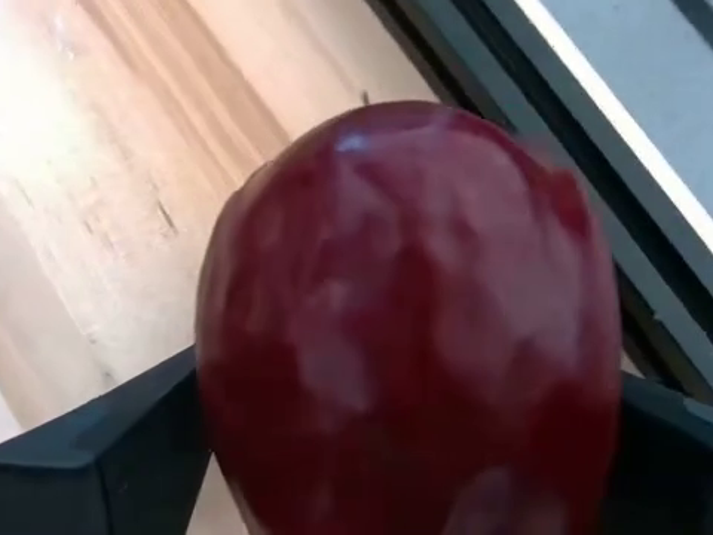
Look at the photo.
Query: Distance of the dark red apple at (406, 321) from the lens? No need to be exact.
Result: 6 centimetres.
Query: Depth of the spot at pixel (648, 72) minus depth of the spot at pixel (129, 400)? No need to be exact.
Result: 6 centimetres.
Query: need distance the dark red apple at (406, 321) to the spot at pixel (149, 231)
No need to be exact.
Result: 9 centimetres.
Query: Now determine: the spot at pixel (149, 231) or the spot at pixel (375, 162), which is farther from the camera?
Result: The spot at pixel (149, 231).
